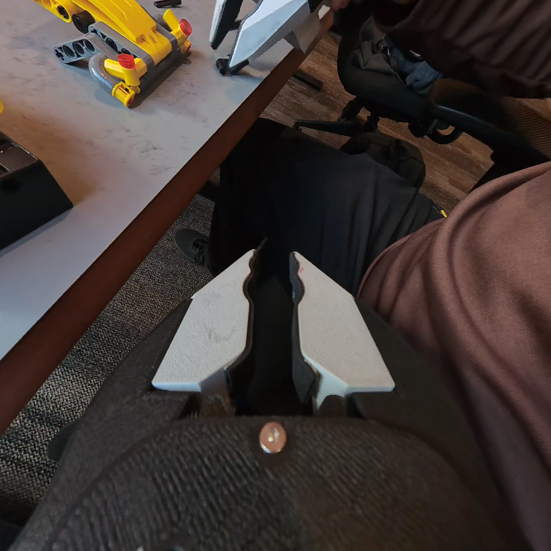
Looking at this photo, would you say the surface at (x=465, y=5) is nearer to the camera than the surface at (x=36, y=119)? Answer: no
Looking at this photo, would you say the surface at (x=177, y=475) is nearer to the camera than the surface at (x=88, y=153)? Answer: yes
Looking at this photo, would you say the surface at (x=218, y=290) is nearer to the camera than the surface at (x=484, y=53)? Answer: yes
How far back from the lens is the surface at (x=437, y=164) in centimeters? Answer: 155.4 cm
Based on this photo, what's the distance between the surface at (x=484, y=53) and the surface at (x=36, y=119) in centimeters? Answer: 35.1 cm
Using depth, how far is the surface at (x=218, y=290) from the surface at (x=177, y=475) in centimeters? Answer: 6.3 cm
